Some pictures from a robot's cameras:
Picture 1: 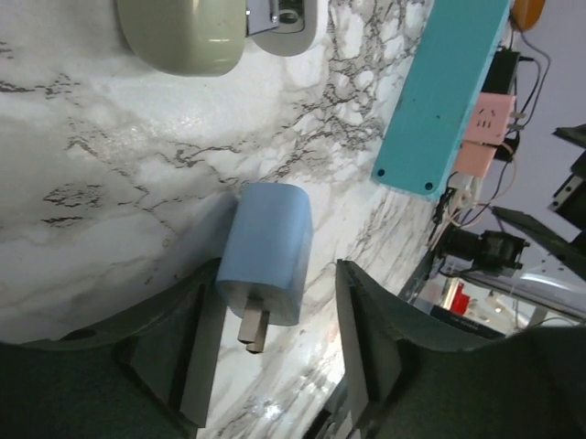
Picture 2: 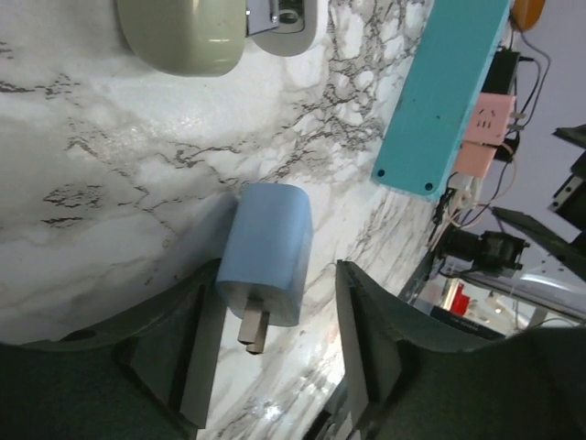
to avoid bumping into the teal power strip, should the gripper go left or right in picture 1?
left
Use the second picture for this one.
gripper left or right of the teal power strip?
left
